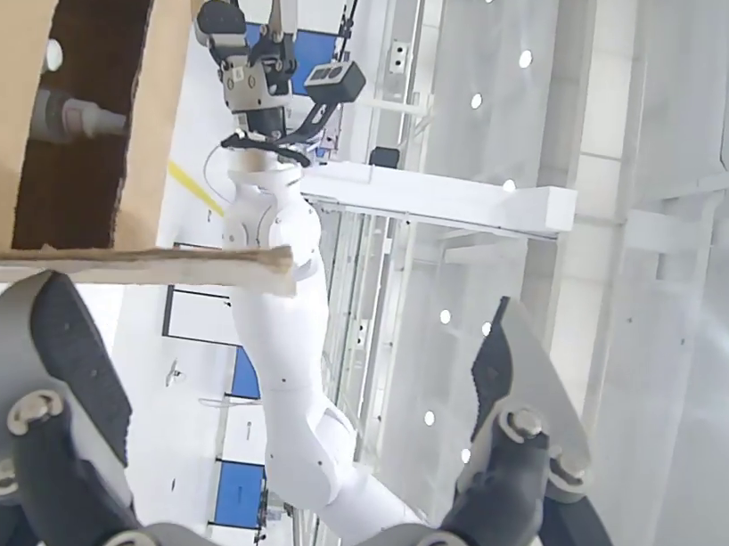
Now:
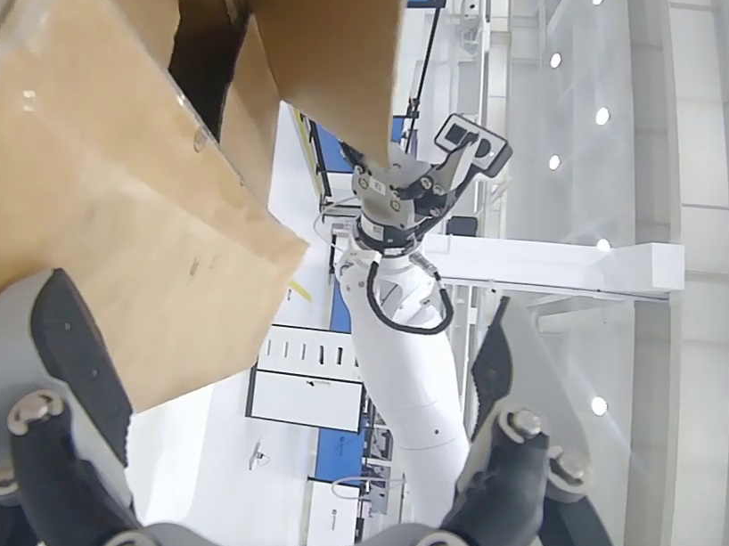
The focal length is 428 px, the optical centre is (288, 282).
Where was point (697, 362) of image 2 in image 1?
[573, 295]
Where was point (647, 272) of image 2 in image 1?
[542, 213]
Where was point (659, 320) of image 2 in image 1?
[546, 257]
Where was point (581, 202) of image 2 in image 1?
[494, 143]
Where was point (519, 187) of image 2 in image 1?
[441, 123]
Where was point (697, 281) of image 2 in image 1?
[583, 224]
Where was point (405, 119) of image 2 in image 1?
[337, 39]
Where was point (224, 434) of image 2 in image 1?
[140, 351]
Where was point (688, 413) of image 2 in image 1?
[560, 339]
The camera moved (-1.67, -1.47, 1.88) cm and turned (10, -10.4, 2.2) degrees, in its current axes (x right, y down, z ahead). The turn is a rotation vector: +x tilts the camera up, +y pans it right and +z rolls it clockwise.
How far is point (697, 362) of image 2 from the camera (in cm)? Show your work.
Match in image 1: (573, 295)
Lens distortion: too large to triangulate
Estimated depth ~ 492.0 cm
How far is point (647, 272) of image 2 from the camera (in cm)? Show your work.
Match in image 1: (542, 213)
Lens distortion: too large to triangulate
Estimated depth ~ 527.7 cm
